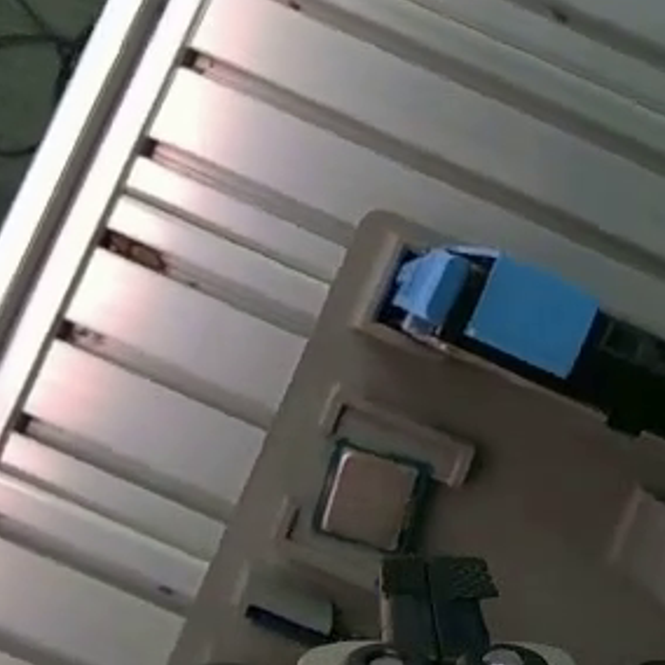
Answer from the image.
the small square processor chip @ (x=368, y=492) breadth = 3.3 cm
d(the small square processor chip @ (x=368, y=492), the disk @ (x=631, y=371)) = 15.8 cm
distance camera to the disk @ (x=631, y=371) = 21.9 cm
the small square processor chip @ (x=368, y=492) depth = 34.9 cm
